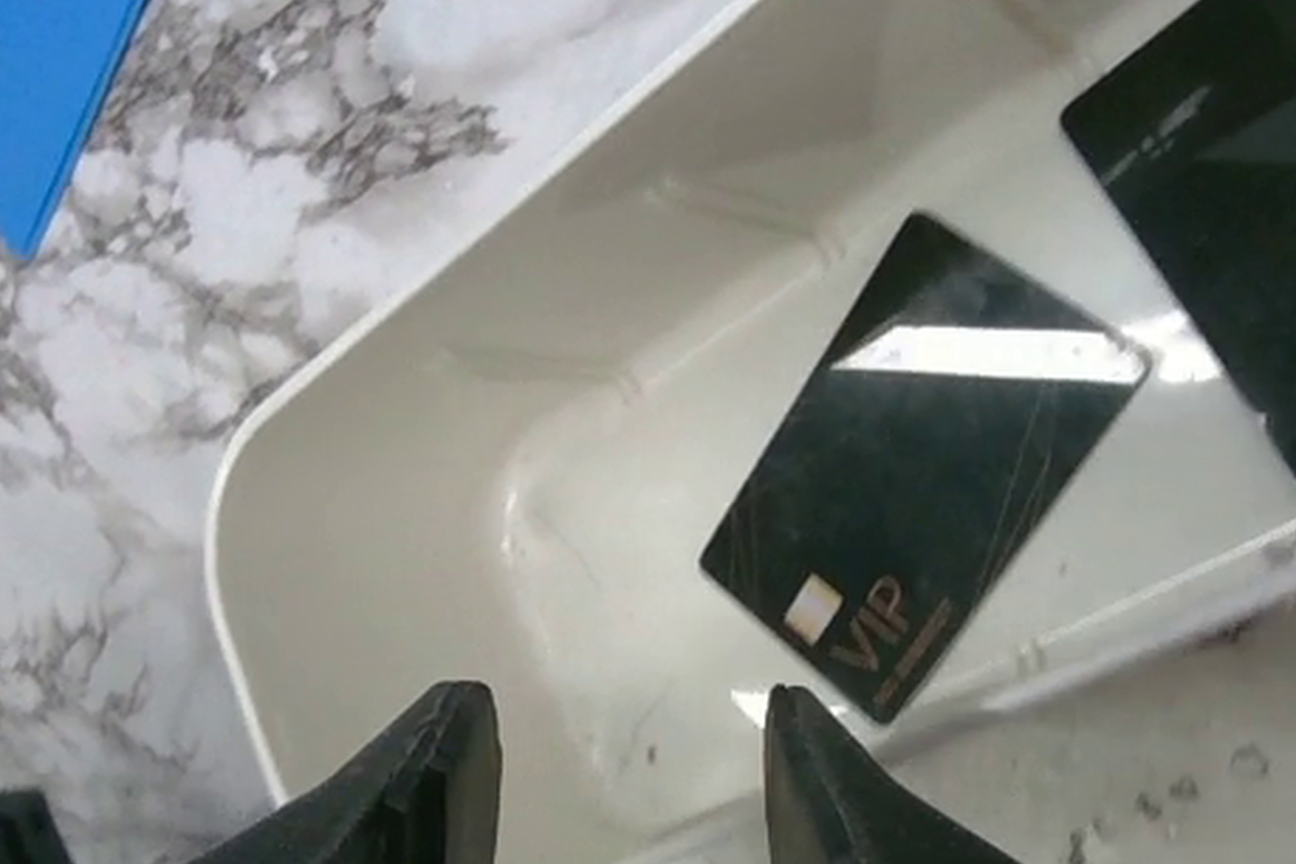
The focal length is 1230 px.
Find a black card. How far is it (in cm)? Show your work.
Pixel: (975, 379)
Edges: (794, 645), (1035, 283)
Size in pixels = √((1035 − 794)² + (645 − 283)²) = 435 px
Actual size ≈ 8.4 cm
Distance from the camera = focal length × actual size / size in pixels = 1230 × 8.4 / 435 = 23.8 cm
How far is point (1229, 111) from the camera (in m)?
0.197
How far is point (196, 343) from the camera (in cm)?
35.9
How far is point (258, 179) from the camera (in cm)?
33.9
